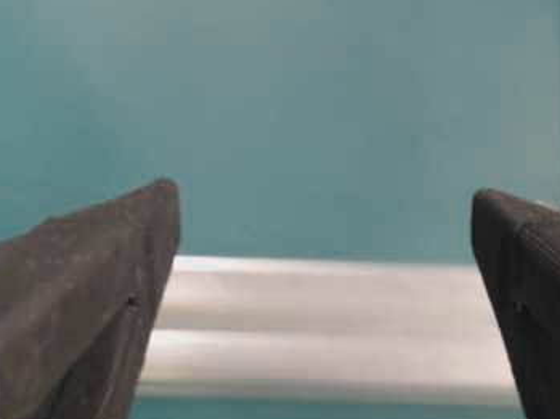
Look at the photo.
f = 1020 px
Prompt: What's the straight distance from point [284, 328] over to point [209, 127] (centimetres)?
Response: 6.9 centimetres

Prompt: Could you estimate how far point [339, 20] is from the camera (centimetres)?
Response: 30.5 centimetres

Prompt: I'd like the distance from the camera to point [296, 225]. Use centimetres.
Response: 28.3 centimetres

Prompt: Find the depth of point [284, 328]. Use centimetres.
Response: 25.1 centimetres

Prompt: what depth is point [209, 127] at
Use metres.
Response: 0.292 metres

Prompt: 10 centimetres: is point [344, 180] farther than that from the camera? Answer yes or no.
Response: yes

